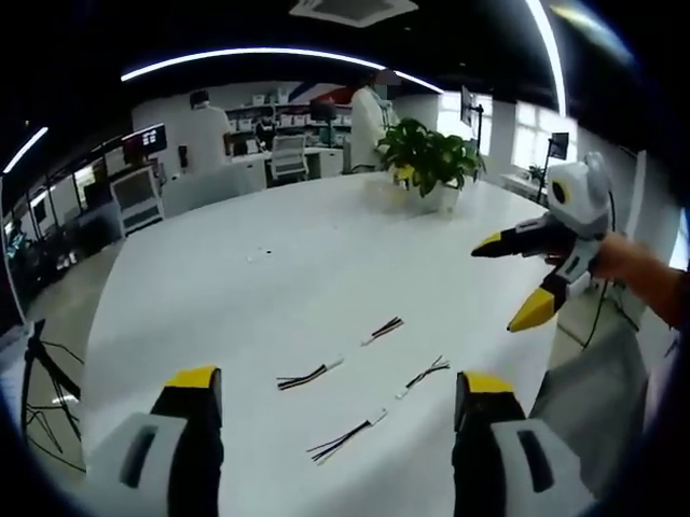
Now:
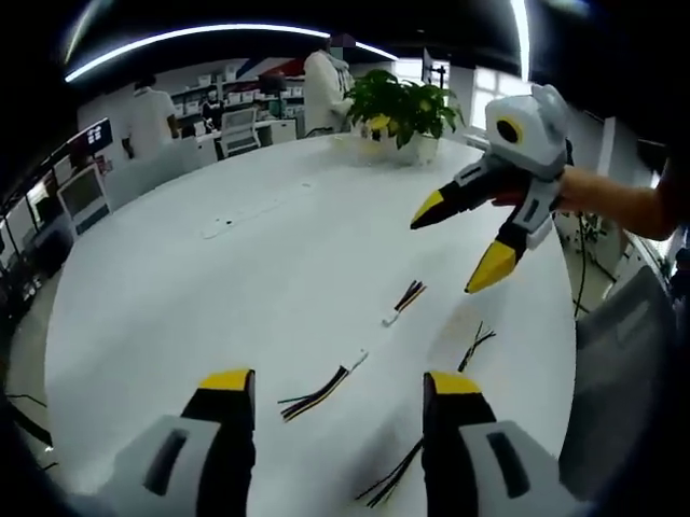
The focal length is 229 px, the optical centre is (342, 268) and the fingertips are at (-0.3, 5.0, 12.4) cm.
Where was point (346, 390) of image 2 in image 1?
[323, 382]
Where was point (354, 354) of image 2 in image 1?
[333, 357]
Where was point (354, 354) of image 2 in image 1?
[333, 357]
